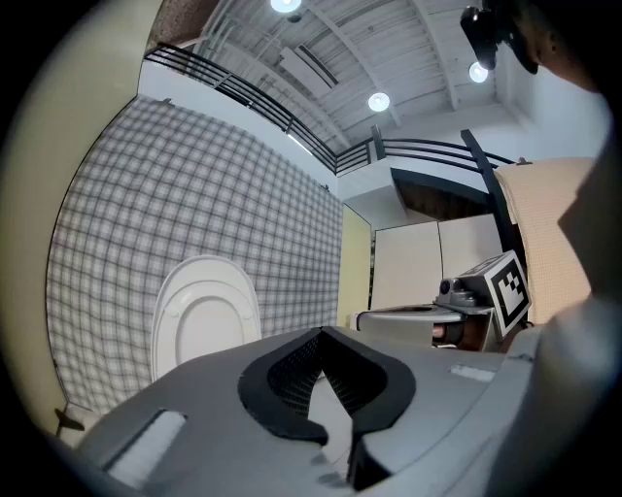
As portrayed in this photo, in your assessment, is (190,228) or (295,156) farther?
(295,156)

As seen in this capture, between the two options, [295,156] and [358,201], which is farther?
[358,201]

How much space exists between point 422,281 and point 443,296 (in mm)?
1730

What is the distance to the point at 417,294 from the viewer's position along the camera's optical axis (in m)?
1.44

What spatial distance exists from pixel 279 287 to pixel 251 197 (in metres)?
0.55

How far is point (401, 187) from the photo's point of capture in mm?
2241

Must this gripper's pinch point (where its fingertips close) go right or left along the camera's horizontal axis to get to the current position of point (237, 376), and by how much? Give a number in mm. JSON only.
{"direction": "left", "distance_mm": 41}

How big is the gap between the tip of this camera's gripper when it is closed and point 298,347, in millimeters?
38

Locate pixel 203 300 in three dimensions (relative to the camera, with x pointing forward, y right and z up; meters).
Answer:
(0.411, -0.367, -0.170)

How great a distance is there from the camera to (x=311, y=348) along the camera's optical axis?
3.43 inches

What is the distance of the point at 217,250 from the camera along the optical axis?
615 mm

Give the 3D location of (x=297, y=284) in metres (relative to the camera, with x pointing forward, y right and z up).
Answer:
(0.962, -0.102, -0.235)

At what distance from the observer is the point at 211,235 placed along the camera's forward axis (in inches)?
23.68

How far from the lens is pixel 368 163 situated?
2425mm

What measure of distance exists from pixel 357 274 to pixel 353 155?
8.530 ft

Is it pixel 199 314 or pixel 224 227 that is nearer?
pixel 199 314

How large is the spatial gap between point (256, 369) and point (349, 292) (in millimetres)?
1477

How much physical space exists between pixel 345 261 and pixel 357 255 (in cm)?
24.9

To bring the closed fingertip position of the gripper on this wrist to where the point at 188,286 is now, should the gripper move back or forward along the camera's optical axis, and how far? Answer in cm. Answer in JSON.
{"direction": "forward", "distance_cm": 24.4}

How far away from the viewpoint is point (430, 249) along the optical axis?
4.825 feet

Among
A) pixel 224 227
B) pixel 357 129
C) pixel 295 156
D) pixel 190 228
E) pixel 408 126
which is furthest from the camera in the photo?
pixel 357 129

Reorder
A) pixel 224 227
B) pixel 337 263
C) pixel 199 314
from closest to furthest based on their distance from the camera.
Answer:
pixel 199 314
pixel 224 227
pixel 337 263

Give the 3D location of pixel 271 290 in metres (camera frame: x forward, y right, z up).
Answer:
(0.812, -0.239, -0.236)

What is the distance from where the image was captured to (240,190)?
2.351 feet

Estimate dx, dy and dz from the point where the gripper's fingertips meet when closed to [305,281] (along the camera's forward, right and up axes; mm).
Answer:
(908, -61, -167)

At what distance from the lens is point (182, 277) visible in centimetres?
35.9

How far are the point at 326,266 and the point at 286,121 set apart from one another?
254.7 cm
